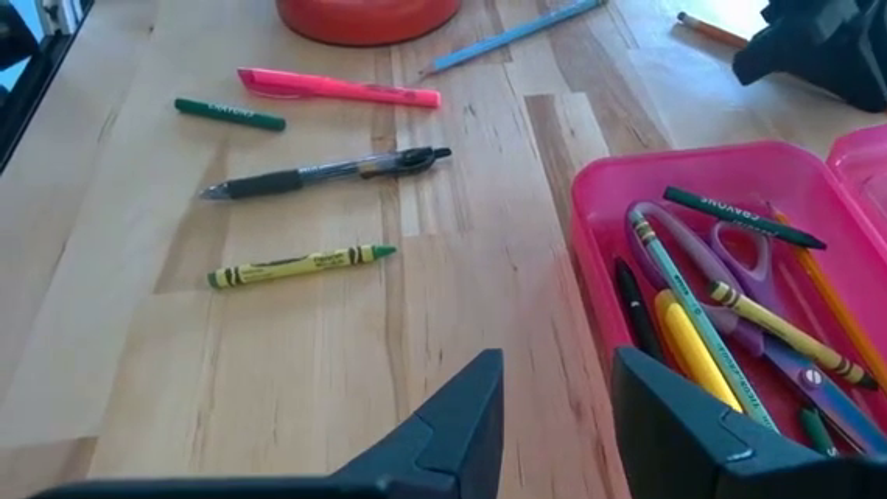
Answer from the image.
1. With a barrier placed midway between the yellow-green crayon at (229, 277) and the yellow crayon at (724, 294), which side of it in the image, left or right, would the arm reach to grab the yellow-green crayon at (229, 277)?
Left.
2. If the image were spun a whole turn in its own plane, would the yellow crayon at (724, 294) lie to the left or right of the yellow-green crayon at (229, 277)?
Right.
